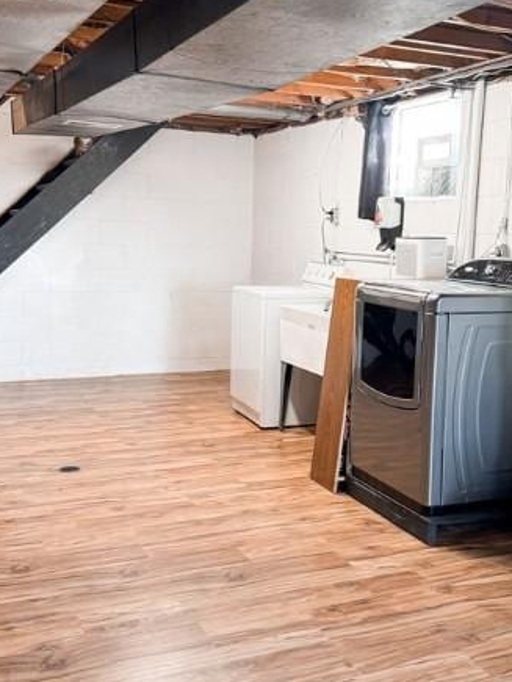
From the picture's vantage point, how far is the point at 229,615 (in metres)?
2.85

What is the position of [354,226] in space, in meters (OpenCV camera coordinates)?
(0.71, -0.83, 5.71)

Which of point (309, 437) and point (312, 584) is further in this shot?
point (309, 437)

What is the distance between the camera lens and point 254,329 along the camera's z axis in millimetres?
5370

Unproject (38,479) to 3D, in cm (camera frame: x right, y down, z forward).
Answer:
(-113, 72, 431)

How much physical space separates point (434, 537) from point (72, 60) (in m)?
2.89

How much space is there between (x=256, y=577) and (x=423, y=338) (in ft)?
4.06

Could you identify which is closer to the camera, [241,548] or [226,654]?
[226,654]

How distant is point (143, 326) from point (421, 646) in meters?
4.97

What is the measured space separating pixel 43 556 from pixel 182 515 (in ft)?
2.26

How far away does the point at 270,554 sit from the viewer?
338 cm

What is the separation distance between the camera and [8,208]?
6.57 meters

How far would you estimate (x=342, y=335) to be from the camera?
431cm

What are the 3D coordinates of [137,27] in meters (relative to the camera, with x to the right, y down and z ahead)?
(-0.46, -1.23, 3.13)

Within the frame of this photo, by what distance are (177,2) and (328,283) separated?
321cm

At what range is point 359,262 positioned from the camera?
5.59m

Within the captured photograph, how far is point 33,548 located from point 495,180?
2918mm

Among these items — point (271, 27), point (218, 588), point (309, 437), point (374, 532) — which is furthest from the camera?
point (309, 437)

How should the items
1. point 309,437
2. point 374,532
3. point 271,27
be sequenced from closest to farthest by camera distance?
point 271,27 → point 374,532 → point 309,437

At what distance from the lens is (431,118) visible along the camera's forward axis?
4.96 meters

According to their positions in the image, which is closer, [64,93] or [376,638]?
[376,638]

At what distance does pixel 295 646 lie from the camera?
2.64 meters

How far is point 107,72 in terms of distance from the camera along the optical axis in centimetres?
352
